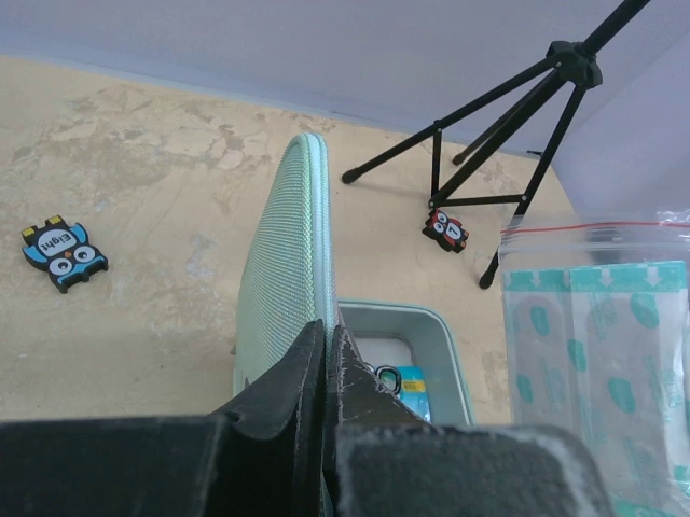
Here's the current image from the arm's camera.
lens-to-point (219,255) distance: 48.5 centimetres.
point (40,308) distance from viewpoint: 38.4 centimetres.
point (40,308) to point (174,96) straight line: 33.1 centimetres.
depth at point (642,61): 76.6 centimetres.
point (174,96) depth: 57.0 centimetres.
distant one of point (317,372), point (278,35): Point (278,35).
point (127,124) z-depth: 51.8 centimetres.
